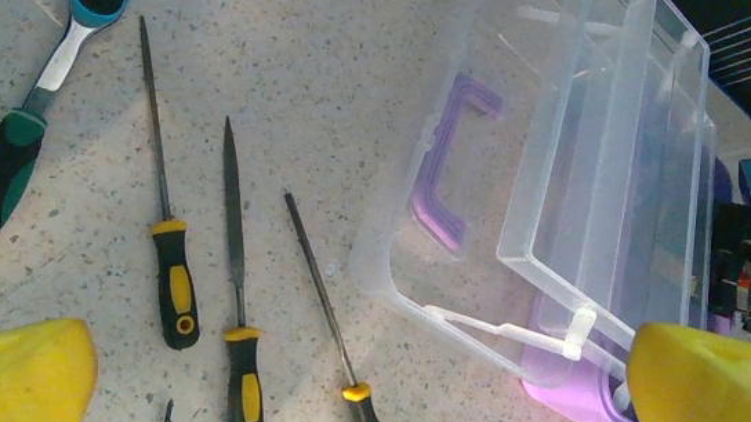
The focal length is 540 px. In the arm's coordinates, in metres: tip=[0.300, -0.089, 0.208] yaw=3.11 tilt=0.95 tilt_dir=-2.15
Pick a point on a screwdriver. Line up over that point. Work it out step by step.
Screwdriver: at (178, 312)
Going straight down, the gripper lands at: (112, 326)
Error right in the image ≈ 0.026 m
Error up in the image ≈ 0.007 m
Image right, in the arm's axes = (cos(yaw), sin(yaw)) = (cos(3.11), sin(3.11)) = (-1.000, 0.032)
Image up, in the arm's axes = (-sin(yaw), cos(yaw)) = (-0.032, -1.000)
Move = error right × image right + error up × image up = 0.026 × (-1.000, 0.032) + 0.007 × (-0.032, -1.000) = (-0.026, -0.006) m
New position = tip + move = (0.300, -0.089) + (-0.026, -0.006) = (0.274, -0.095) m
Distance to move = √((-0.026)² + (-0.006)²) = 0.027 m
Lined up to begin with (within 0.02 m)? 0.027 ≥ 0.02, so no
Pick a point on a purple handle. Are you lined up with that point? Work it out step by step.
Purple handle: at (439, 222)
Going straight down, the gripper lands at: (112, 326)
Error right in the image ≈ 0.201 m
Error up in the image ≈ 0.068 m
Image right, in the arm's axes = (cos(yaw), sin(yaw)) = (cos(3.11), sin(3.11)) = (-1.000, 0.032)
Image up, in the arm's axes = (-sin(yaw), cos(yaw)) = (-0.032, -1.000)
Move = error right × image right + error up × image up = 0.201 × (-1.000, 0.032) + 0.068 × (-0.032, -1.000) = (-0.203, -0.062) m
New position = tip + move = (0.300, -0.089) + (-0.203, -0.062) = (0.097, -0.151) m
Distance to move = √((-0.203)² + (-0.062)²) = 0.212 m
Lined up (within 0.02 m)? 0.212 ≥ 0.02, so no
